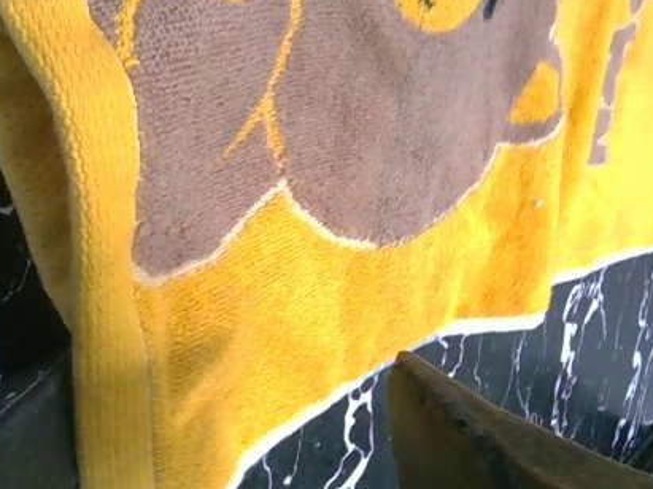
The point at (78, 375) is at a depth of 125 mm.
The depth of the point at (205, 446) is 154 mm.
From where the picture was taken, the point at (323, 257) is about 189 mm away.
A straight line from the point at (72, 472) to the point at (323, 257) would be 88 mm long.
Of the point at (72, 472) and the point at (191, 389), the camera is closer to the point at (72, 472).
